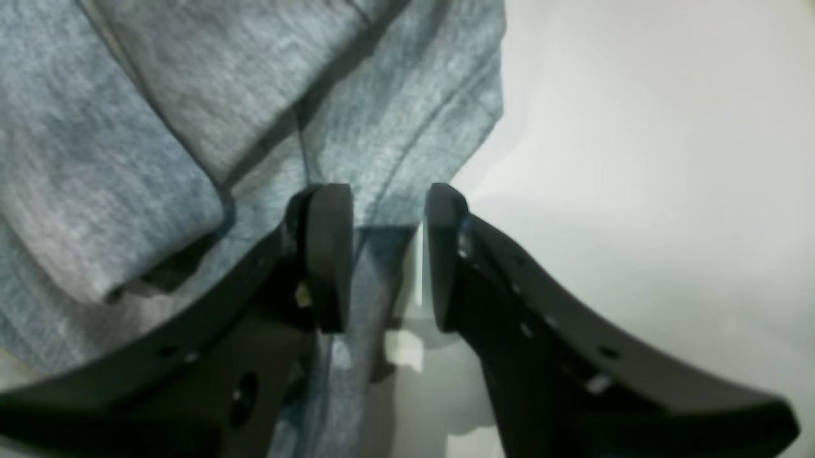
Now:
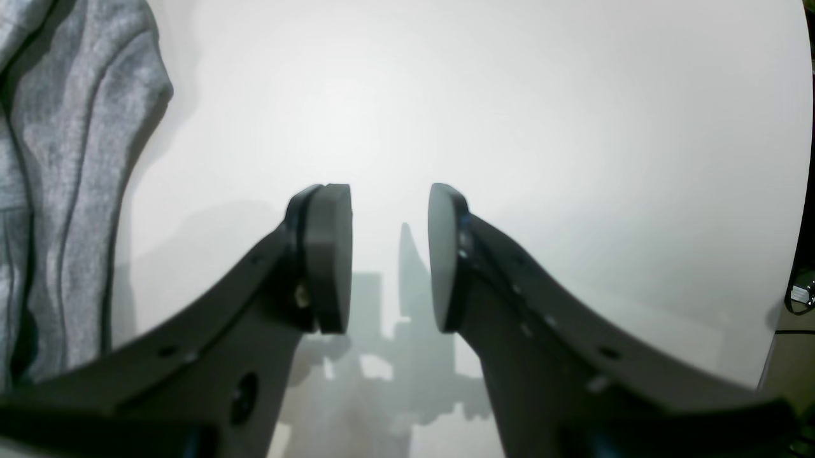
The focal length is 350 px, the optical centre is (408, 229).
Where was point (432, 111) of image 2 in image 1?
[813, 177]
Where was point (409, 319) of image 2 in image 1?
hidden
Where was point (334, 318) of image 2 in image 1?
on the gripper
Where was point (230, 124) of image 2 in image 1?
[555, 168]
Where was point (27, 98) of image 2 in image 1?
[337, 112]
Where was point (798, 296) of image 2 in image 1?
out of view
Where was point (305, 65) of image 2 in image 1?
[669, 99]
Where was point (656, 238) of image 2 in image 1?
out of view
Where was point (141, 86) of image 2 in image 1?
[484, 116]
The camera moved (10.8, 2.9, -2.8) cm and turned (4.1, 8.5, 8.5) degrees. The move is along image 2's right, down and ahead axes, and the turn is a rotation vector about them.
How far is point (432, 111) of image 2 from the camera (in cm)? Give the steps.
Match in image 1: (813, 177)
Lens distortion: too large to triangulate
Depth ≈ 17.0 cm
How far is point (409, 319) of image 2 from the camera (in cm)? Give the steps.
Match in image 1: hidden, so can't triangulate
Depth ≈ 18.2 cm
